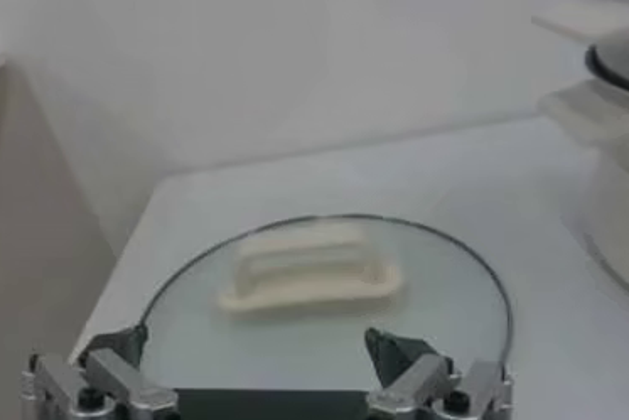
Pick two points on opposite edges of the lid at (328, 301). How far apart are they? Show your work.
Physical span ≈ 28.7 cm
Endpoints: (152, 301), (508, 301)
Span in pixels = 508 - 152 = 356 px
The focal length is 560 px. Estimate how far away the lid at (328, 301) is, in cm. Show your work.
Depth = focal length * physical span / span in pixels = 560 * 28.7 / 356 = 45.1 cm
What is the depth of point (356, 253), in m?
0.405
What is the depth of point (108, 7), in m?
0.677
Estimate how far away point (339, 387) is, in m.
0.369
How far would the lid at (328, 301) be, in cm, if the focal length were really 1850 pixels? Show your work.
Depth = focal length * physical span / span in pixels = 1850 * 28.7 / 356 = 149.1 cm
